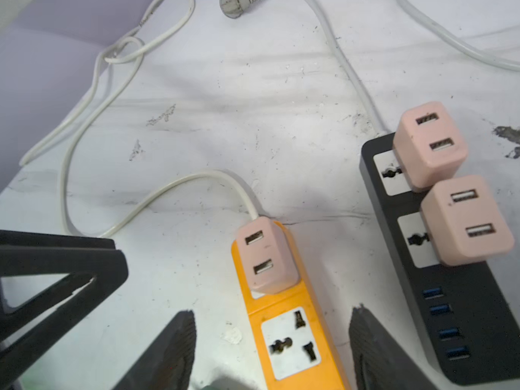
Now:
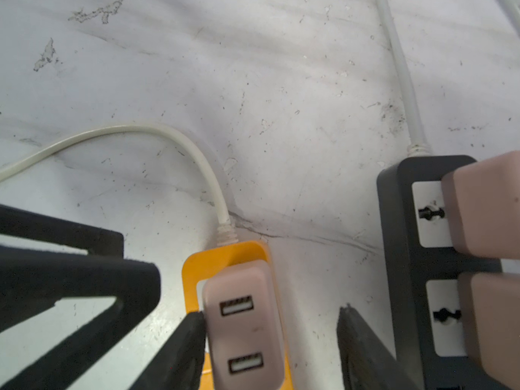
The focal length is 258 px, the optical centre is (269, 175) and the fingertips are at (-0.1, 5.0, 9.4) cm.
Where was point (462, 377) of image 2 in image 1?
[439, 278]
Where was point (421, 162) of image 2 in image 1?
[377, 141]
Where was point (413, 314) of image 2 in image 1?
[393, 243]
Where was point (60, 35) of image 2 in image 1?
[142, 136]
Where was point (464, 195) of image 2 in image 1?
[401, 150]
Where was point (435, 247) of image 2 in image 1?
[398, 194]
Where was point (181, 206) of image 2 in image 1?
[227, 219]
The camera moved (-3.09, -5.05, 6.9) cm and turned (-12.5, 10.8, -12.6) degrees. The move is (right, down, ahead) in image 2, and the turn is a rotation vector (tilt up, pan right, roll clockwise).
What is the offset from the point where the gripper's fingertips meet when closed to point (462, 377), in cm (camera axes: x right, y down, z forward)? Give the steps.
Match in image 1: (439, 278)
Lens distortion: small
With the camera's turn undone = (439, 278) rotated by (12.5, -10.8, 12.6) degrees = (352, 235)
Shift in y = 235 - 377 = -142 px
Pixels from centre = 235 - 175 = 60 px
Depth = (focal length * move down - pixels from centre * move ahead) / shift = (258 * (-5.05) - 60 * 6.9) / (-142) = (-1302.9 - 414) / (-142) = -1716.9 / (-142) = 12.1 cm
Right of the camera: about 9.1 cm
Down from the camera: about 8.9 cm
Offset = (right, down, depth) - fingertips = (9.1, 8.9, 12.1) - (-0.1, 5.0, 9.4) = (9.2, 3.9, 2.7) cm
Is that point where the fingertips would close? no
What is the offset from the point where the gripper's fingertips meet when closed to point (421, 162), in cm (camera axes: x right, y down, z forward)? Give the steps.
Match in image 1: (377, 141)
Lens distortion: small
With the camera's turn undone = (377, 141) rotated by (12.5, -10.8, 12.6) degrees = (338, 105)
Shift in x = 338 - 421 = -83 px
Pixels from centre = 338 - 269 = 69 px
Depth = (focal length * move right - pixels from centre * move ahead) / shift = (258 * (-3.09) - 69 * 6.9) / (-83) = (-797.22 - 476.1) / (-83) = -1273.32 / (-83) = 15.3 cm
Right of the camera = (x - centre x) * depth / focal length = (421 - 269) * 15.3 / 258 = 9.0 cm
Down from the camera = (y - centre y) * depth / focal length = (162 - 175) * 15.3 / 258 = -0.8 cm
Offset = (right, down, depth) - fingertips = (9.0, -0.8, 15.3) - (-0.1, 5.0, 9.4) = (9.1, -5.8, 5.9) cm
Is that point where the fingertips would close? no
